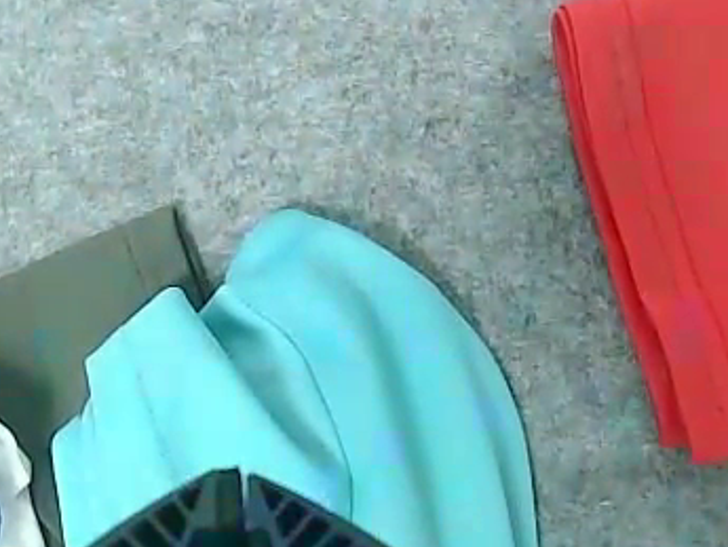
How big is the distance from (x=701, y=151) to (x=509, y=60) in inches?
2.44

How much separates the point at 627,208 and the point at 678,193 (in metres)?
0.014

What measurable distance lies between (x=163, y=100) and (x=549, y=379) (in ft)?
0.485

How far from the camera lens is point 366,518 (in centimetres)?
25.7

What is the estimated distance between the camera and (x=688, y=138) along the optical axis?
0.283 meters

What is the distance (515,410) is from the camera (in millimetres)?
290

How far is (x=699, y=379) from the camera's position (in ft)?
0.904

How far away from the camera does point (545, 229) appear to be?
0.970ft

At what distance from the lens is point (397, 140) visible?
0.300m

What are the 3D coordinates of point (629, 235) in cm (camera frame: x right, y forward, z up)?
(7.5, 28.1, 1.1)

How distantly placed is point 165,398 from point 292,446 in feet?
0.127

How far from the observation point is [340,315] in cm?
27.9

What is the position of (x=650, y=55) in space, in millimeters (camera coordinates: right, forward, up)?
(81, 286, 62)

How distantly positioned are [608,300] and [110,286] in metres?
0.151

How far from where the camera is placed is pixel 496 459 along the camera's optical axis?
283mm

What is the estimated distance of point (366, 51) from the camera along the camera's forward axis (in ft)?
0.996

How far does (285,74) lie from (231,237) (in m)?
0.054

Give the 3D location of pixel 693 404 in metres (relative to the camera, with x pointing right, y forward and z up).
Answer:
(0.091, 0.275, -0.037)
